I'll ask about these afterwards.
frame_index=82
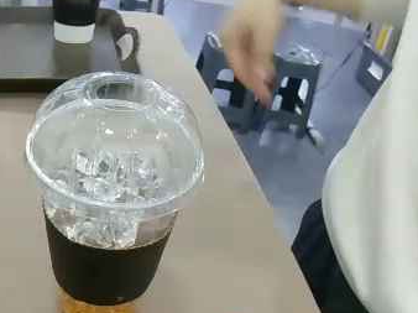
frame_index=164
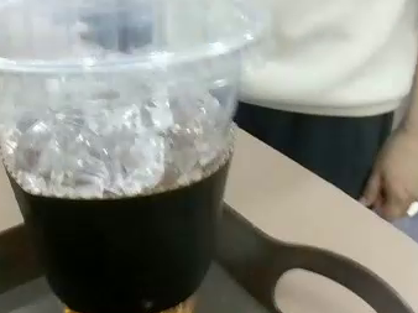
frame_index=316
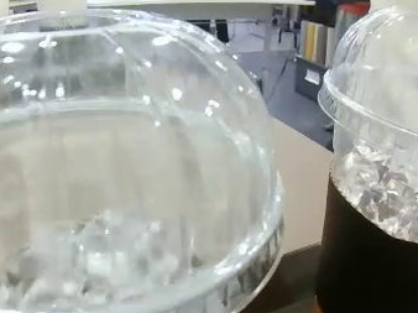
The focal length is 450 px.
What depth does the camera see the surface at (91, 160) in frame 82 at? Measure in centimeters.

Its depth is about 19.7 cm.

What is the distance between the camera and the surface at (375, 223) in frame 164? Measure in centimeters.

It's 28.2 cm away.

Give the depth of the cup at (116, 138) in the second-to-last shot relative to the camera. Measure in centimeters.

Its depth is about 10.2 cm.

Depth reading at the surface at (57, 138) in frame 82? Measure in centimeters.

Roughly 19.8 cm.

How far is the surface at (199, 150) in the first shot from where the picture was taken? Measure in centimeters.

21.6 cm or so.

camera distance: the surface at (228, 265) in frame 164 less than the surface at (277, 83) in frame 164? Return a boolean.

true

